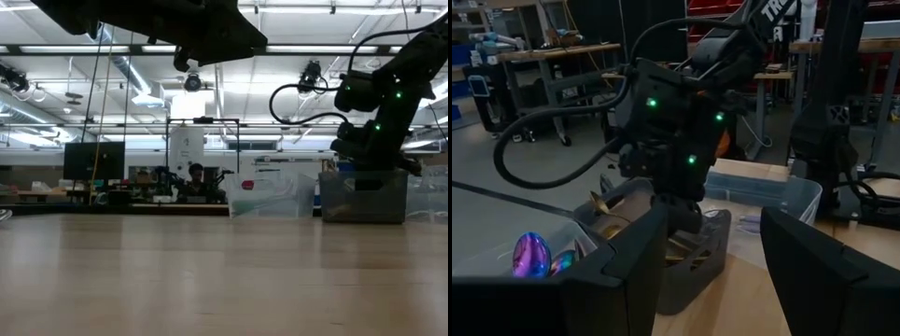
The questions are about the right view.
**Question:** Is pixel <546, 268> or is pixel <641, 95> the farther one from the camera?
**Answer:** pixel <546, 268>

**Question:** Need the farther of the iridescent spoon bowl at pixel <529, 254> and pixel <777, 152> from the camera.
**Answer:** pixel <777, 152>

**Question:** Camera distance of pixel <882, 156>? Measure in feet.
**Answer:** 8.6 ft

